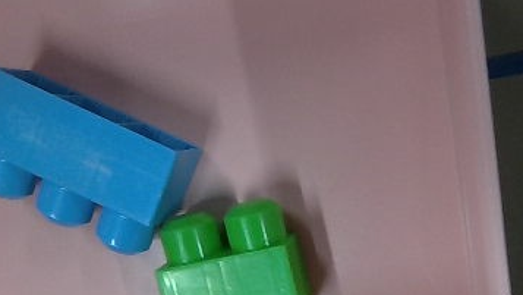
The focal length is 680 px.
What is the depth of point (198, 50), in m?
0.325
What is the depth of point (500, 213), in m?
0.229
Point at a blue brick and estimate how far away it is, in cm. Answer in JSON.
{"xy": [35, 129], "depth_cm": 30.6}
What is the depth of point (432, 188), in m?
0.327
